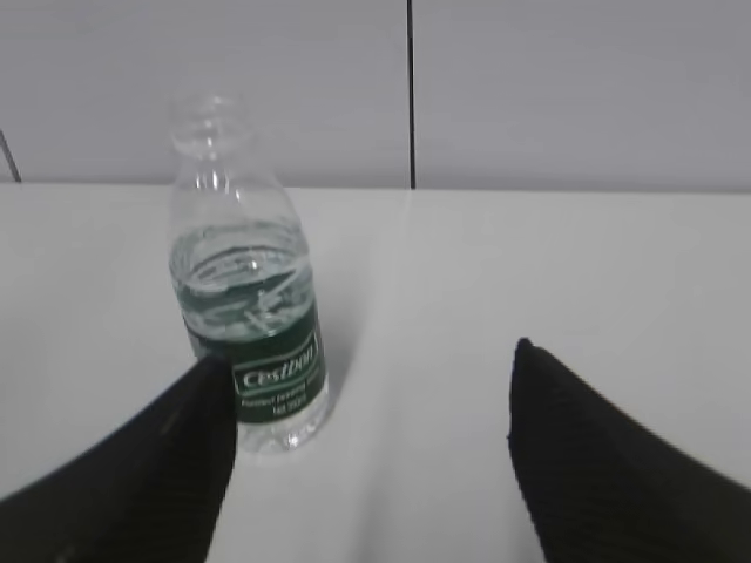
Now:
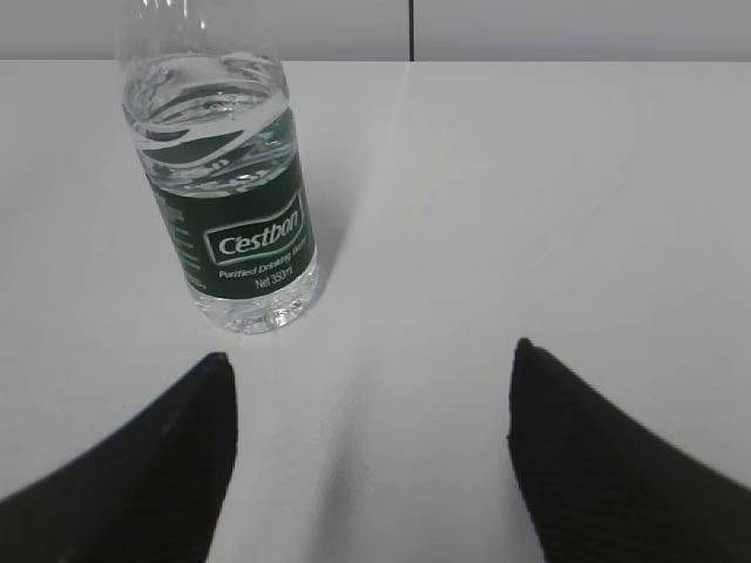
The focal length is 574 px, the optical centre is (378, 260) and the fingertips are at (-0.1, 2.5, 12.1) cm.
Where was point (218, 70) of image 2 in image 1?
[250, 232]
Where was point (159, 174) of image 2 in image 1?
[195, 320]
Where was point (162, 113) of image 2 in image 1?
[201, 268]
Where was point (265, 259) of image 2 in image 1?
[283, 390]
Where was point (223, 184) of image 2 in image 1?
[250, 328]
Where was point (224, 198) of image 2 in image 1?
[250, 341]
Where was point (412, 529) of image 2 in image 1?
out of view
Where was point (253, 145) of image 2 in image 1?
[277, 295]
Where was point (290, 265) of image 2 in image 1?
[304, 393]
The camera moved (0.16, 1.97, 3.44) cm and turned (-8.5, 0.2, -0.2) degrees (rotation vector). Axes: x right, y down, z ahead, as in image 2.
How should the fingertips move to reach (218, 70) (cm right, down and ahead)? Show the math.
Match in image 1: (250, 232)
Lens distortion: small
Corrected for the turn = (250, 232) rotated by (8.5, -0.2, 0.2) degrees = (246, 145)
Disparity in y = 145 - 70 = 75 px
Pixels from centre = 145 - 260 = -115 px
Depth = (focal length × move down - pixels from centre × move ahead) / disparity = (574 × 1.97 - (-115) × 3.44) / 75 = (1130.78 - (-395.6)) / 75 = 1526.38 / 75 = 20.4 cm
Right of the camera = (x - centre x) × depth / focal length = (218 - 378) × 20.4 / 574 = -5.7 cm
Down from the camera = (y - centre y) × depth / focal length = (70 - 260) × 20.4 / 574 = -6.8 cm
From the fingertips = (right, down, depth) - fingertips = (-5.7, -6.8, 20.4) - (-0.1, 2.5, 12.1) = (-5.6, -9.3, 8.3) cm
Between the fingers? no
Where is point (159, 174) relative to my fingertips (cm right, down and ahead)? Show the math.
Match in image 1: (195, 320)
Lens distortion: small
Corrected for the turn = (195, 320) rotated by (8.5, -0.2, 0.2) degrees = (194, 234)
Disparity in y = 234 - 174 = 60 px
Pixels from centre = 234 - 260 = -26 px
Depth = (focal length × move down - pixels from centre × move ahead) / disparity = (574 × 1.97 - (-26) × 3.44) / 60 = (1130.78 - (-89.44)) / 60 = 1220.22 / 60 = 20.3 cm
Right of the camera = (x - centre x) × depth / focal length = (159 - 378) × 20.3 / 574 = -7.7 cm
Down from the camera = (y - centre y) × depth / focal length = (174 - 260) × 20.3 / 574 = -3.0 cm
From the fingertips = (right, down, depth) - fingertips = (-7.7, -3.0, 20.3) - (-0.1, 2.5, 12.1) = (-7.6, -5.5, 8.2) cm
Between the fingers? no
